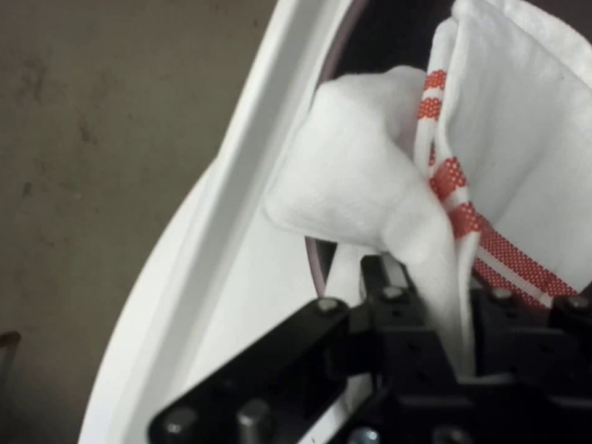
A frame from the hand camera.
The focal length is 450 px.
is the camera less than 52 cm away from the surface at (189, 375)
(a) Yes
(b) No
(a)
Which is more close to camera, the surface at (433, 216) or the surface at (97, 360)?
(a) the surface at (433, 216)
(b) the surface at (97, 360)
(a)
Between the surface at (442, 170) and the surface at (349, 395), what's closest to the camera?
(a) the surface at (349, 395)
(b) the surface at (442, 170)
(a)
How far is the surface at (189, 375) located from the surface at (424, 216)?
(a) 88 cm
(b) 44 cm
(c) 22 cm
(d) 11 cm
(c)
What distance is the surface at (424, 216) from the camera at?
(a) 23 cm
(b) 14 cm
(b)
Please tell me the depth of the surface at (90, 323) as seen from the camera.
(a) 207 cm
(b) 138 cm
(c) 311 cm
(b)
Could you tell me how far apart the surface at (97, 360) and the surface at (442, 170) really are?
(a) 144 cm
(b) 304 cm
(a)
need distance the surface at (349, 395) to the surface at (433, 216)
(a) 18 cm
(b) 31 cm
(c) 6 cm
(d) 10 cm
(c)
